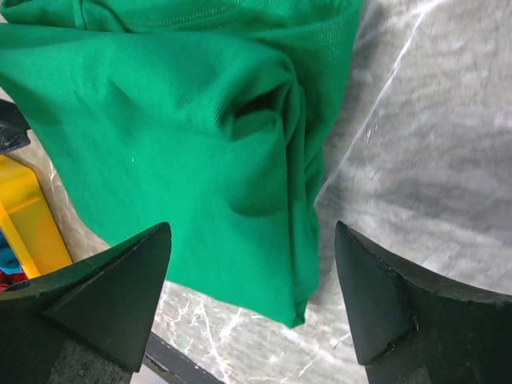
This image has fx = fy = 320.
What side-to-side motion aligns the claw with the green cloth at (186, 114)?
Approximately 1.0 inches to the left.
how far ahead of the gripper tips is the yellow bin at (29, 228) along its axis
Around 5.6 inches to go.
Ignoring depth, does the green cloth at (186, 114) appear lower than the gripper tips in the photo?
No.
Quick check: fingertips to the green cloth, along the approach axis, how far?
0.7 inches along the approach axis.
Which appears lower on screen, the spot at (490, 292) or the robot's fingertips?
The spot at (490, 292) is lower in the picture.
